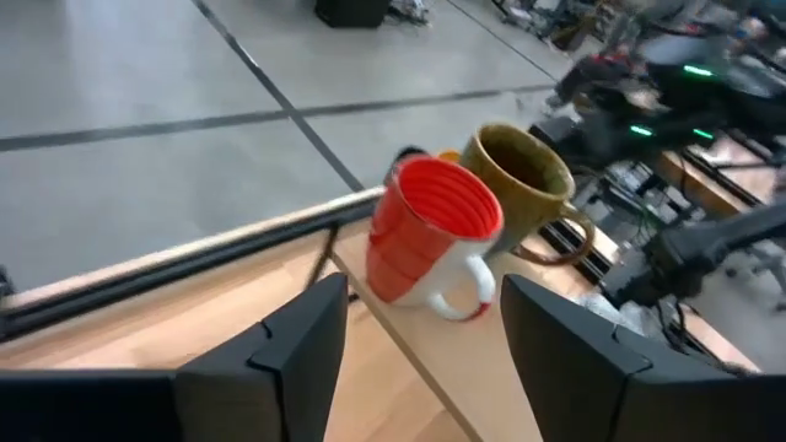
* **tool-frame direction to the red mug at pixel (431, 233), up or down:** down
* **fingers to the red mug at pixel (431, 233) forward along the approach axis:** 14 centimeters
